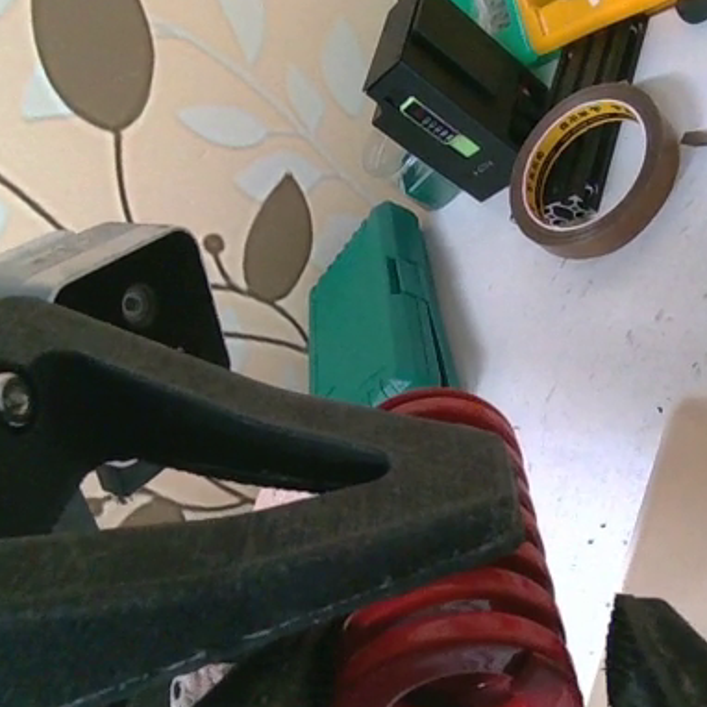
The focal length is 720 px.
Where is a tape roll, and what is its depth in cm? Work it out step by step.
Location: (613, 102)
Edge pixels: (537, 242), (652, 102)
Size in pixels = sqrt((652 - 537)**2 + (242 - 102)**2) = 181 px
Actual size ~ 9.5 cm
Depth = focal length * actual size / size in pixels = 720 * 9.5 / 181 = 37.8 cm
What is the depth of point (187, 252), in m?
0.17
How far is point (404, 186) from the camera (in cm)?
58.0
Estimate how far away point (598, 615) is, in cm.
30.9
